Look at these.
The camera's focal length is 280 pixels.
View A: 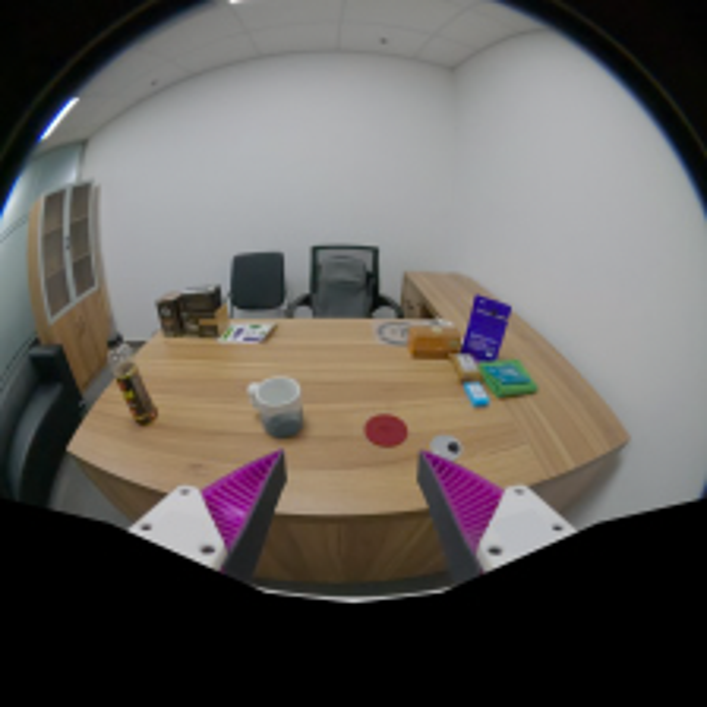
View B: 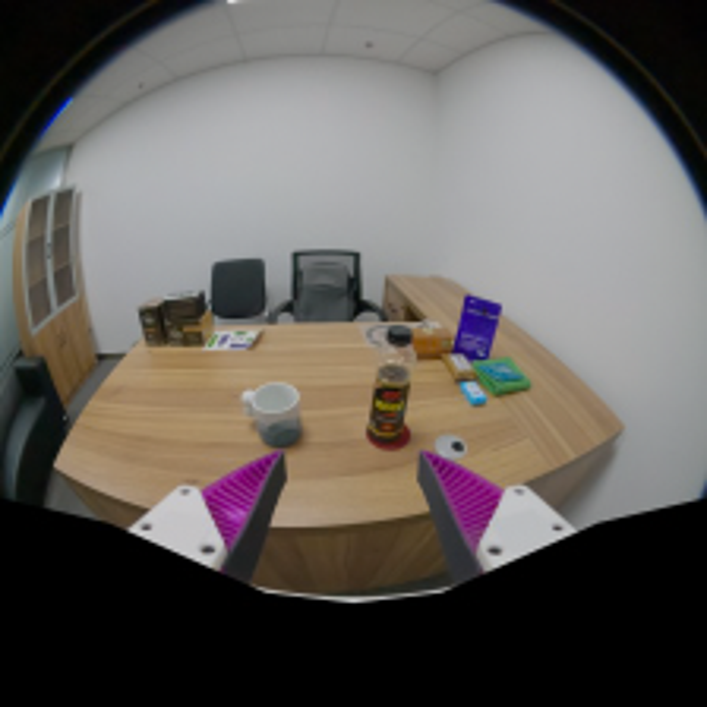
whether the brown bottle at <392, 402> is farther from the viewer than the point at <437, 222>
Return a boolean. False
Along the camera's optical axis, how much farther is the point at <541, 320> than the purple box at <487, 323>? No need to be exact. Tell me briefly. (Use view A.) Around 29 cm deeper.
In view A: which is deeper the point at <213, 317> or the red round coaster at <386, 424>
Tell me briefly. The point at <213, 317>, it's more distant.
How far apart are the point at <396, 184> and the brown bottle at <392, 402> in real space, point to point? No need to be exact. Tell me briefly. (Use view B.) I'd say 184 cm.
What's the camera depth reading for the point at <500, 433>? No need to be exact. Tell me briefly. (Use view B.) Approximately 54 cm.
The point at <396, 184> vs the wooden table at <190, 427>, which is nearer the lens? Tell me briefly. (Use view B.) the wooden table at <190, 427>
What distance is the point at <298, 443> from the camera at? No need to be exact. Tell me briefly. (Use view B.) 51 cm.
